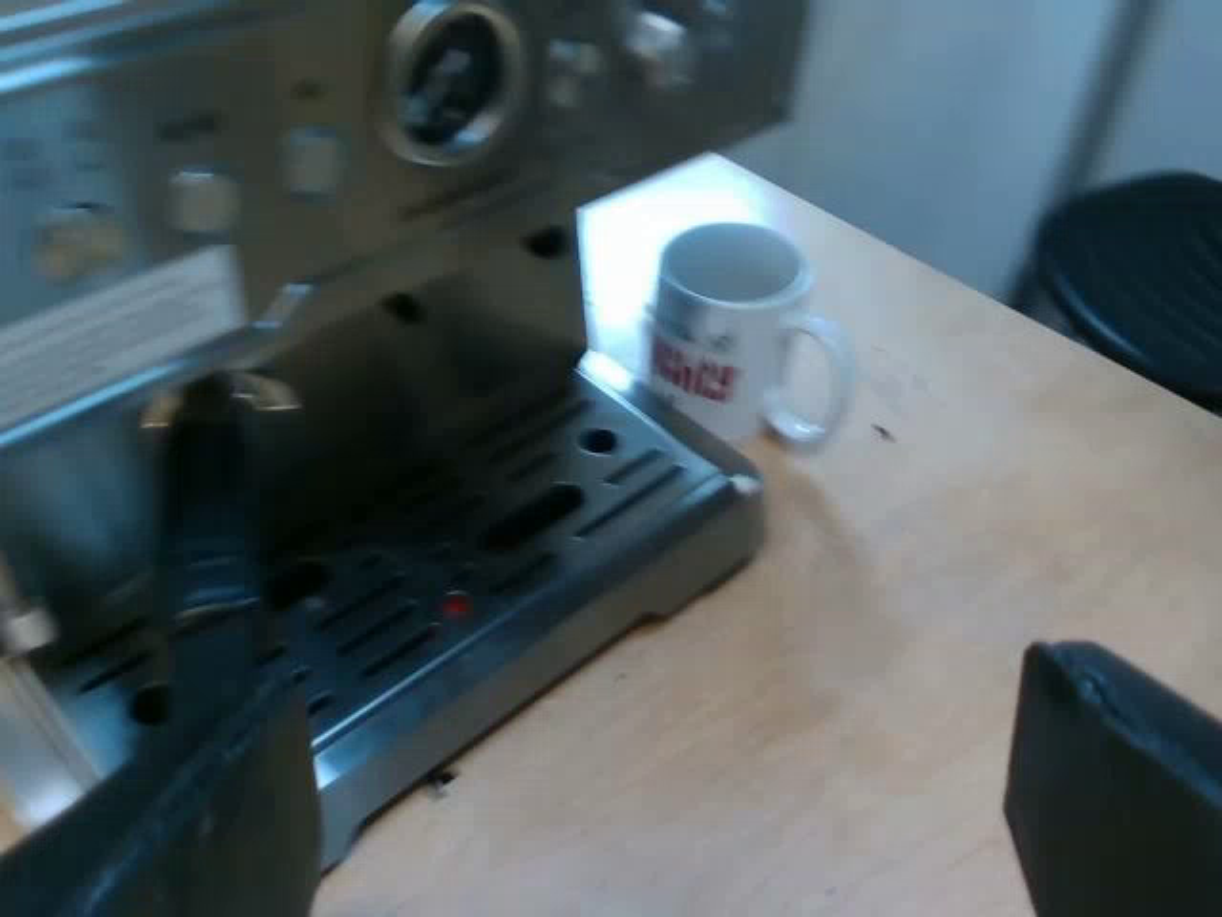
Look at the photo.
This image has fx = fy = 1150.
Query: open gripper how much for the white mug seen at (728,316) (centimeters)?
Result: 10.1
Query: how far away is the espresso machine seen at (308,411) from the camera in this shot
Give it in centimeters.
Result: 47.1
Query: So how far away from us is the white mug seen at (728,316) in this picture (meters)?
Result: 0.567
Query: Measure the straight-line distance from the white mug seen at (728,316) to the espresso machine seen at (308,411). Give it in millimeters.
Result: 210
